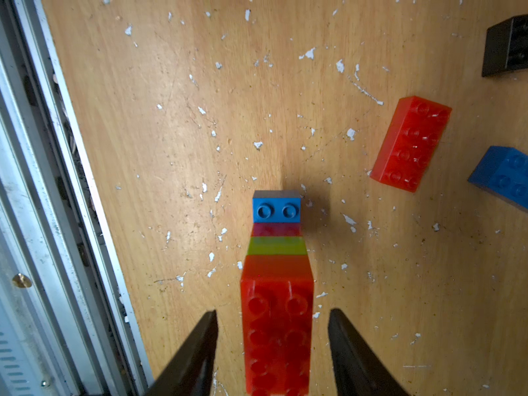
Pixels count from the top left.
Move the end effector until it points at the oblong red brick — how far in each direction, sideways and vertical? Answer in a sentence.

To line the gripper up with the oblong red brick, it should move 0.4 cm right and 0.8 cm up.

Move the end effector until it points at the metal rail — how far in each direction, sideways and vertical? Answer in a sentence.

To line the gripper up with the metal rail, it should move 20.8 cm left and 1.3 cm up.

Depth estimate for the metal rail, please. Answer in a sentence.

From the look of it, the metal rail is 20.9 cm from the camera.

